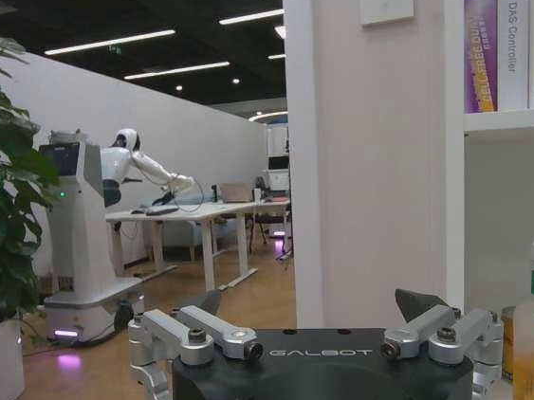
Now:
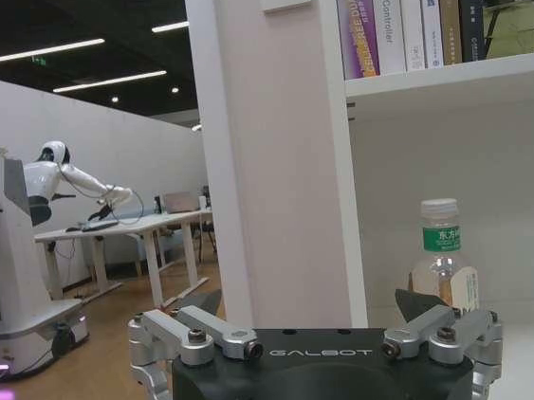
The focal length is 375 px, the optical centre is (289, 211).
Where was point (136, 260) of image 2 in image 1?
[190, 244]
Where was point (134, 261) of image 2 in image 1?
[188, 245]
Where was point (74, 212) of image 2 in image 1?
[140, 196]
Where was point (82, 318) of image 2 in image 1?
[142, 297]
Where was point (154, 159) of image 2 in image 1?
[212, 148]
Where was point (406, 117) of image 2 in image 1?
[507, 142]
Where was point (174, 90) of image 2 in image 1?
[235, 81]
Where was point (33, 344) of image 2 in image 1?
[99, 316]
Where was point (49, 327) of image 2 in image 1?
[113, 302]
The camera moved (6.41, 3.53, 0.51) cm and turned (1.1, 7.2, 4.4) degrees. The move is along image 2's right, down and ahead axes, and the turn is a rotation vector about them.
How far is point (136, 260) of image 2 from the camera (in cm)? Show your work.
In image 1: (190, 244)
Lens distortion: small
With the camera's turn undone = (190, 244) rotated by (-1.1, -7.2, -4.4) degrees = (141, 263)
Shift in x = 141 - 136 = 5 px, too small to triangulate
Estimated depth ≈ 424.9 cm
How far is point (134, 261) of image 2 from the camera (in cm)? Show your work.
In image 1: (188, 245)
Lens distortion: small
With the camera's turn undone = (188, 245) rotated by (-1.1, -7.2, -4.4) degrees = (139, 264)
Shift in x = 139 - 134 = 5 px, too small to triangulate
Estimated depth ≈ 427.6 cm
